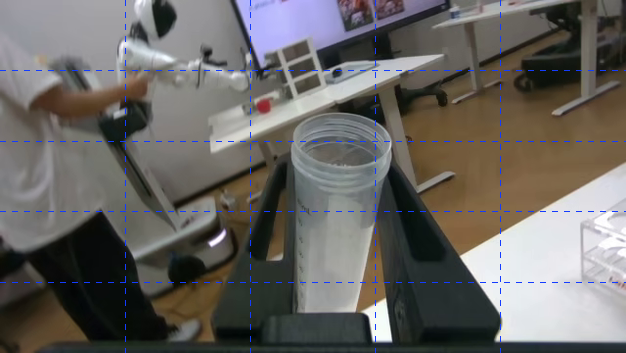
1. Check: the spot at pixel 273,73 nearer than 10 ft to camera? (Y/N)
Y.
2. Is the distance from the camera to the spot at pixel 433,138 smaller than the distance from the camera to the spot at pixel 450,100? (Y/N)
Y.
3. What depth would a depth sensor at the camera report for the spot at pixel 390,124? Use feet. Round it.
5 ft.
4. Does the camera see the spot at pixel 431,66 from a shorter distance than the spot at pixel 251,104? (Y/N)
N.
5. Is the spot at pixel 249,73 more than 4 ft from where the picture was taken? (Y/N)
Y.
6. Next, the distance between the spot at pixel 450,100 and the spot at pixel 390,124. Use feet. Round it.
6 ft.
